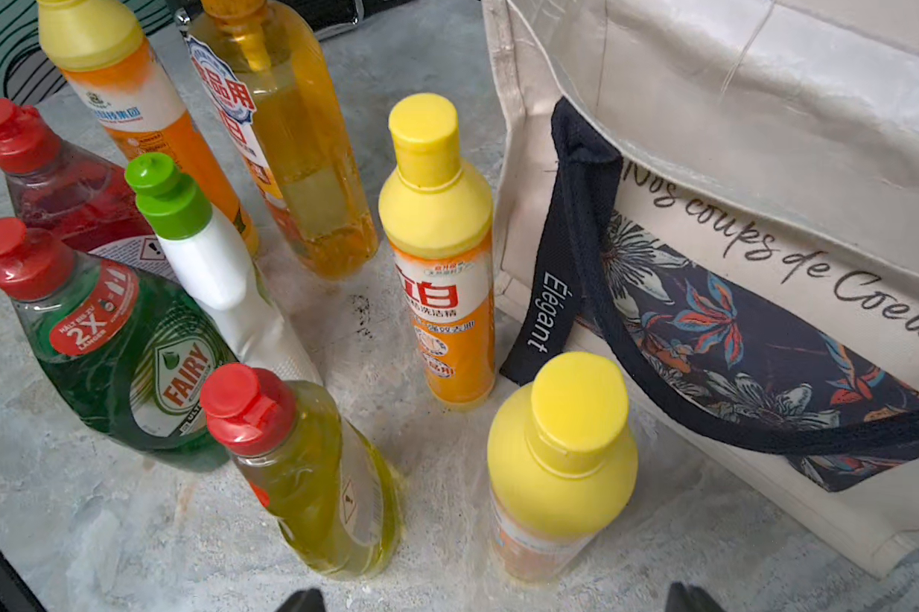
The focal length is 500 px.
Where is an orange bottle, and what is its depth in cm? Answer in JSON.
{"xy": [88, 30], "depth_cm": 28.8}
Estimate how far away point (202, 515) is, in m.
0.361
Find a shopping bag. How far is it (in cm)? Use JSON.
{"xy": [843, 188], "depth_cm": 30.8}
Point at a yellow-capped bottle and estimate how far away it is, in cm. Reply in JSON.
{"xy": [560, 439], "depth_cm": 13.6}
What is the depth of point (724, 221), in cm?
25.2
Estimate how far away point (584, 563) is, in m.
0.347
